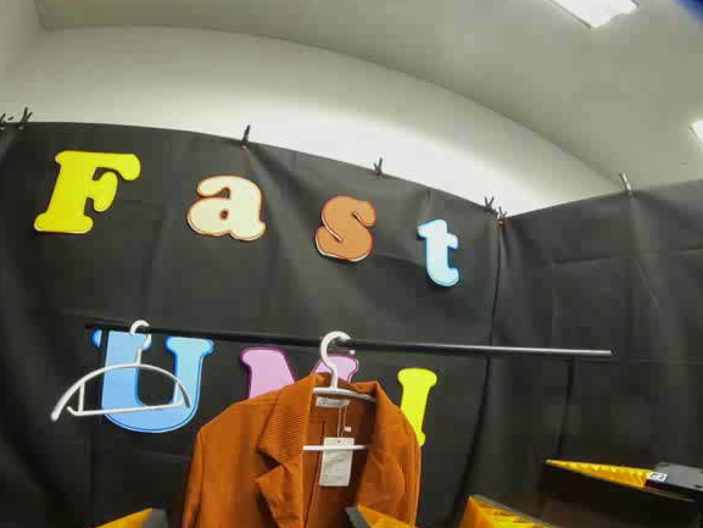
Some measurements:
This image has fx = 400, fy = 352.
- point 183,154 z distance from camera: 115.9 centimeters
- point 230,188 to point 458,81 dist: 176.7 centimeters
- depth separation point 62,516 to point 458,81: 149.1 centimeters
